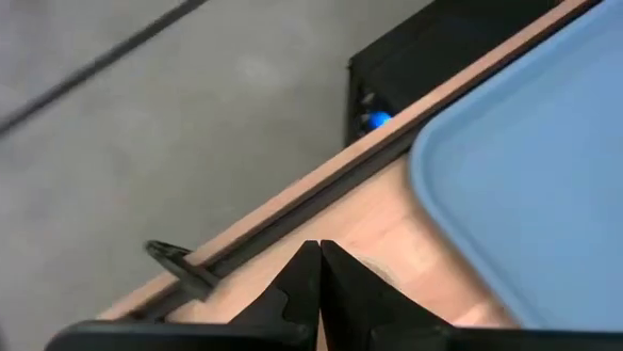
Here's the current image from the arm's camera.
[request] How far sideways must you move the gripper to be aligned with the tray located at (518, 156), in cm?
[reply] 21.1 centimeters right
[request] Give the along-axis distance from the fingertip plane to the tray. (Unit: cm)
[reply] 22.3 centimeters
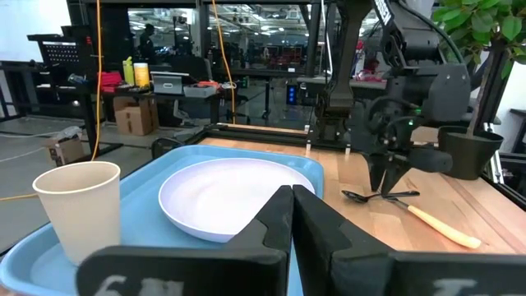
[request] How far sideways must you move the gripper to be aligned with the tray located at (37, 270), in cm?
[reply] 27.3 centimeters left
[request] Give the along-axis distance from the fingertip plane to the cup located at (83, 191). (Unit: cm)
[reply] 14.6 centimeters
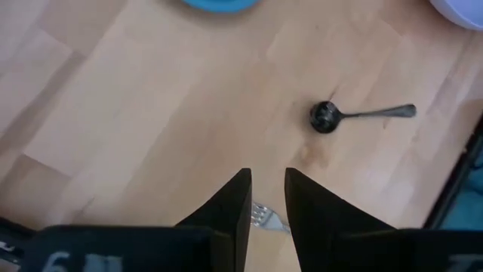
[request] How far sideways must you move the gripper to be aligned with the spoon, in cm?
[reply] 8.5 centimeters right
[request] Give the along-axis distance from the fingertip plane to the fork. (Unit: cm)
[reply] 13.5 centimeters
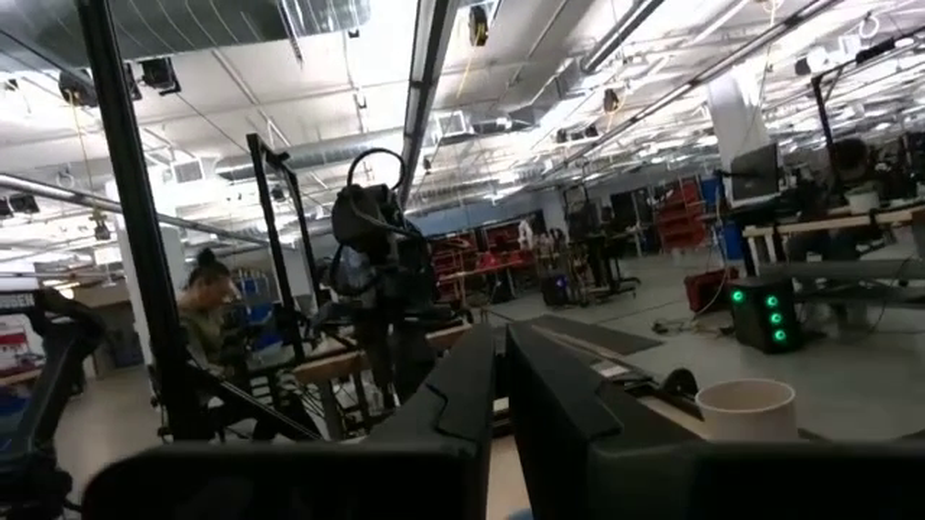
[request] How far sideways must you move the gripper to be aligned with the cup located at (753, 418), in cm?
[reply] 24.7 centimeters right
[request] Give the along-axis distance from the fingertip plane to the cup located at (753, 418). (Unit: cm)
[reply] 23.9 centimeters
